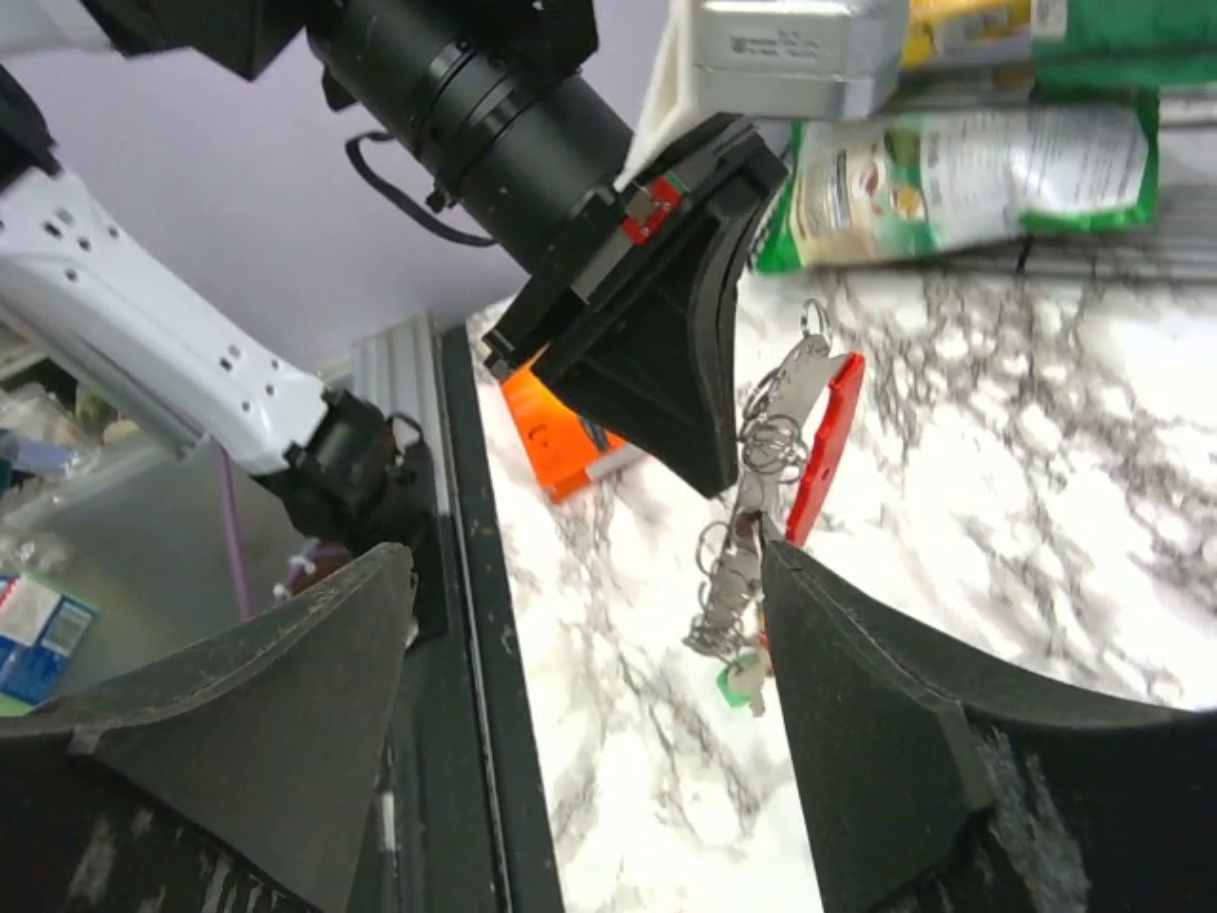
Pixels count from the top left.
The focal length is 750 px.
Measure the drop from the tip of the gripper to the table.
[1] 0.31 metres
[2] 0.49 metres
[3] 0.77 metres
[1]
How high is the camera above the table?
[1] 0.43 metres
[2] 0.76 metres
[1]
